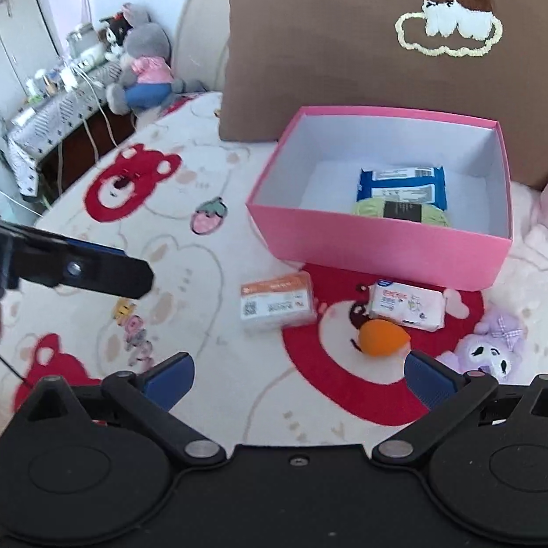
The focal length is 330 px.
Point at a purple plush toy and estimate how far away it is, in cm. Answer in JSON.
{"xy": [495, 350], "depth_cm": 27.4}
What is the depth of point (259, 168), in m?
0.55
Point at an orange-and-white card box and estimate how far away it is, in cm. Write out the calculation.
Pixel: (278, 304)
Edges: (240, 307), (312, 295)
Size in pixels = √((312 − 240)² + (307 − 295)²) = 73 px
Physical size ≈ 8.5 cm
Distance from the camera = focal length × physical size / size in pixels = 330 × 8.5 / 73 = 38.4 cm
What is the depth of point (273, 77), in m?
0.47
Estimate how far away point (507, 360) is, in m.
0.27
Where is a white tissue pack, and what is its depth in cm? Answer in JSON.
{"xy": [408, 304], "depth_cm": 34.1}
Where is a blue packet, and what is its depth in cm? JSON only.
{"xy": [403, 183], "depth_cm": 42.1}
